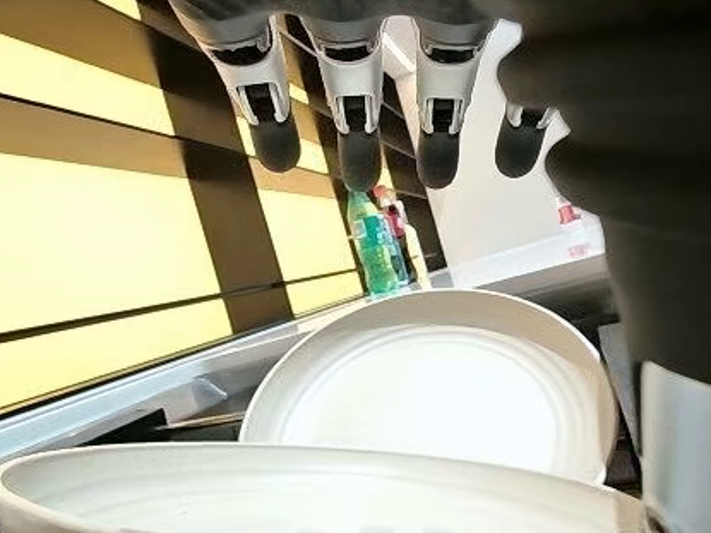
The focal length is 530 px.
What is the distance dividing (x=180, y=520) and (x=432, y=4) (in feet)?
0.613

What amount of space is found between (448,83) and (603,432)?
207 millimetres

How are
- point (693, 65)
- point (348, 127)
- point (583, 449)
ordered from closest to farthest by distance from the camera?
point (693, 65)
point (348, 127)
point (583, 449)

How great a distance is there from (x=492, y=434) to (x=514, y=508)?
0.105 metres

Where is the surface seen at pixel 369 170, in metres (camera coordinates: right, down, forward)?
(0.005, -0.035, 0.194)

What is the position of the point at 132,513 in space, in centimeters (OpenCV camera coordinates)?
(-7.7, 8.6, 18.8)

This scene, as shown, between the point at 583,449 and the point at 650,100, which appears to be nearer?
the point at 650,100

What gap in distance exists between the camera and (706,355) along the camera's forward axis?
0.059 meters

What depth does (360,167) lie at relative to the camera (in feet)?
0.631

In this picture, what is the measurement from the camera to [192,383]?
565mm

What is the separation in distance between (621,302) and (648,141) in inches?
0.88

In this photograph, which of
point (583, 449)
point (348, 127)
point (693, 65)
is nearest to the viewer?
point (693, 65)

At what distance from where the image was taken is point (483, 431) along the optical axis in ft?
1.017

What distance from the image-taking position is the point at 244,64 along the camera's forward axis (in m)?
0.141

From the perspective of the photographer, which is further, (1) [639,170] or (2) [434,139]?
(2) [434,139]

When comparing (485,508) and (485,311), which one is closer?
(485,508)

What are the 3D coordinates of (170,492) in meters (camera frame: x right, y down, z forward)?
(-0.070, 0.086, 0.204)

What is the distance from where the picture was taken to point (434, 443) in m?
0.312

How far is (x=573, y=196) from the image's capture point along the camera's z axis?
0.217 feet

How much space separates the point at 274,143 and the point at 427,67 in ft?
0.173

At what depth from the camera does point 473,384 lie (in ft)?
1.093

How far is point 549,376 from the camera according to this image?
317 millimetres
